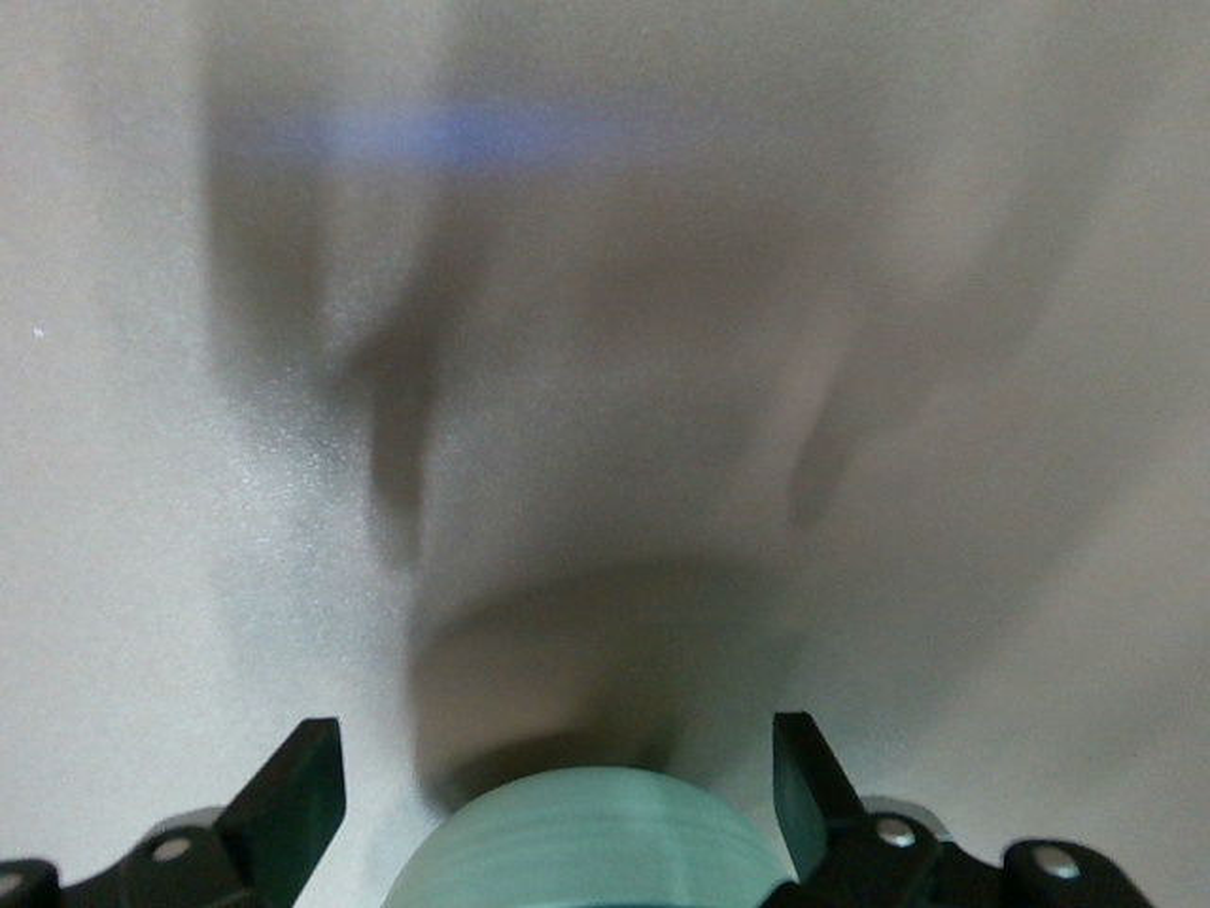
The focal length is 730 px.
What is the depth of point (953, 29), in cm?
11.8
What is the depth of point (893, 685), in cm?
21.5
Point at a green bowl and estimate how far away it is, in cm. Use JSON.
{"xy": [594, 837], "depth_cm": 16.8}
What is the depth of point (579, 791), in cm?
18.6
